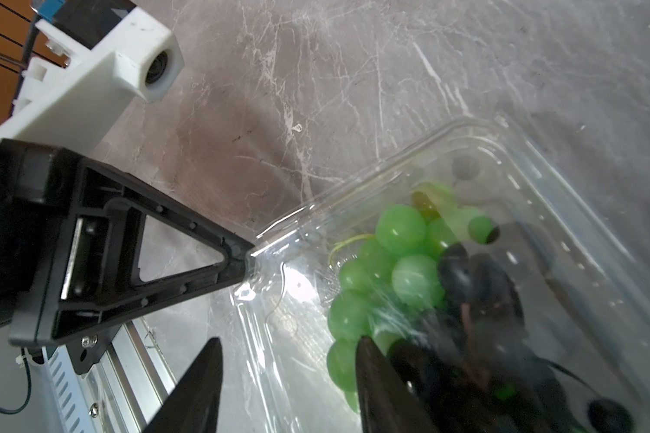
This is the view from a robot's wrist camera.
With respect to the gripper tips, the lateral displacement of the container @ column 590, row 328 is 0.130 m right.
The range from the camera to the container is 0.126 m.
